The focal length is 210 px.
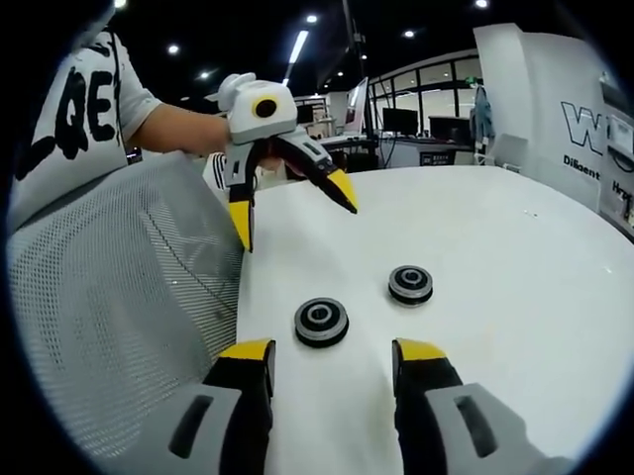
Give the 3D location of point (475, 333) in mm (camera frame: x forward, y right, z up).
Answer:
(133, 126, -77)

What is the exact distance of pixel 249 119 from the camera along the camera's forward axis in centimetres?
17.7

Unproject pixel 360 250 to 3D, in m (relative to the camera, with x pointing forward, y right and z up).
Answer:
(0.267, 0.042, -0.010)

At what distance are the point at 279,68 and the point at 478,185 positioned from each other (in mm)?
4286

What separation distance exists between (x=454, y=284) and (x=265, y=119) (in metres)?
0.262

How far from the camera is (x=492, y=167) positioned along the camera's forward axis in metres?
0.751

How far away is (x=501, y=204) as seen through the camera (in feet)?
1.198

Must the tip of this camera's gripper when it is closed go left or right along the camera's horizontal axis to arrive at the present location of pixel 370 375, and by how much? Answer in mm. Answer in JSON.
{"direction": "right", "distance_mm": 27}

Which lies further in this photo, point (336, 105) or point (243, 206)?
point (336, 105)

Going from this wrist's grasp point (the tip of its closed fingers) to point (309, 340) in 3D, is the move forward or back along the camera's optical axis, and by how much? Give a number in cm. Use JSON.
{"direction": "forward", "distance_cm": 2.1}

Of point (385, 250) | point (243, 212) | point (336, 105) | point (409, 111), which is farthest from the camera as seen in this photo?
point (336, 105)

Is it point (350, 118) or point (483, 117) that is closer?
point (350, 118)

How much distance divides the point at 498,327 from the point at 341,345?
0.144 metres

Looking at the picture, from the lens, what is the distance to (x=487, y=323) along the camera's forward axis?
0.450 feet

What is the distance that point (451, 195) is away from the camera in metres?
0.420

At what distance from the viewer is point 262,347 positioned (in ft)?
0.308

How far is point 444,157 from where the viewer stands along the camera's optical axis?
72.04 inches

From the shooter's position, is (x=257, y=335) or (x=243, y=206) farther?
(x=243, y=206)

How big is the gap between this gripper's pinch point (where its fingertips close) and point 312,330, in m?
0.028

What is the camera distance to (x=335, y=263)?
0.812ft

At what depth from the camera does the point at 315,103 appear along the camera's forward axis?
13.030ft

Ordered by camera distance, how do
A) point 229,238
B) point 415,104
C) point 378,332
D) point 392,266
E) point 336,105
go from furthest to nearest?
point 336,105
point 415,104
point 229,238
point 392,266
point 378,332

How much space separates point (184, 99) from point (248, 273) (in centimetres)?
494.2

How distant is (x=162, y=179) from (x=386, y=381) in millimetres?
327

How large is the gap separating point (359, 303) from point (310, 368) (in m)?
0.077

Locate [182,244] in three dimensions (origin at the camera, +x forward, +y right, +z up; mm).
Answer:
(201, -167, -2)

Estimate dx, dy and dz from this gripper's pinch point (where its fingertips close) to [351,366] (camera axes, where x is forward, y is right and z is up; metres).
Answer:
(0.008, 0.013, -0.029)
